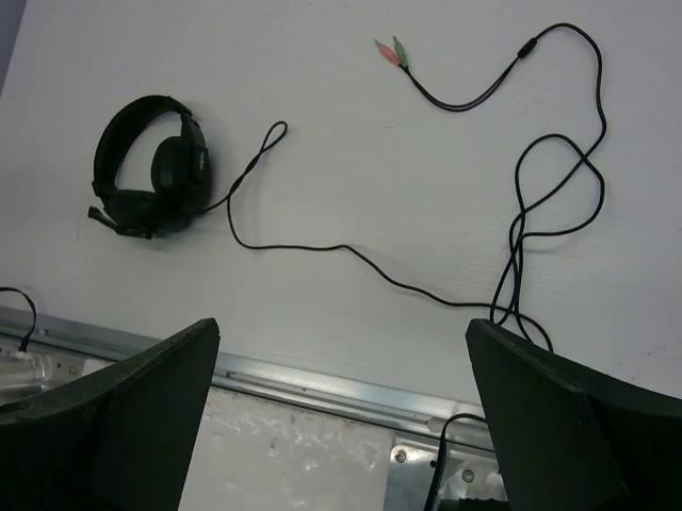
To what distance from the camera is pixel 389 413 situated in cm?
40.0

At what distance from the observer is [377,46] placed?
47.3 cm

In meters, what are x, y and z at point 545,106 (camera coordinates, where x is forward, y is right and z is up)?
(0.401, 0.192, 0.146)

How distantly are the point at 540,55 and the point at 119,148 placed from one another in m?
0.53

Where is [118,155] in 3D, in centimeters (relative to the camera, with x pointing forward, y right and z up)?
(57.0, -31.2, 14.1)

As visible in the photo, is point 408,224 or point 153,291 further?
point 153,291

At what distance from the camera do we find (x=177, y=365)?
0.11 metres

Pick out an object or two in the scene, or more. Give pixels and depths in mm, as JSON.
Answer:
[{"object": "metal rail", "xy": [320, 378], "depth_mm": 430}]

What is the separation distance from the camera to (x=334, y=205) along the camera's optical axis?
0.46m

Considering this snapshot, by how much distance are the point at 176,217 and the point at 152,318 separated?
5.13 inches

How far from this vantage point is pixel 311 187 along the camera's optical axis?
47.0 cm

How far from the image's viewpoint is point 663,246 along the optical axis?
35.0 cm

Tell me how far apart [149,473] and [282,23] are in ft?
1.81

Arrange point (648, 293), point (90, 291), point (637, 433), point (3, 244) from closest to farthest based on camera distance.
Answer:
point (637, 433), point (648, 293), point (90, 291), point (3, 244)

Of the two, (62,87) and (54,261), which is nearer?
(54,261)

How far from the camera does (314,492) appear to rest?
1.330 ft

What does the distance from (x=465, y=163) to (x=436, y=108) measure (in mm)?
70

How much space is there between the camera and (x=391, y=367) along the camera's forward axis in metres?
0.41
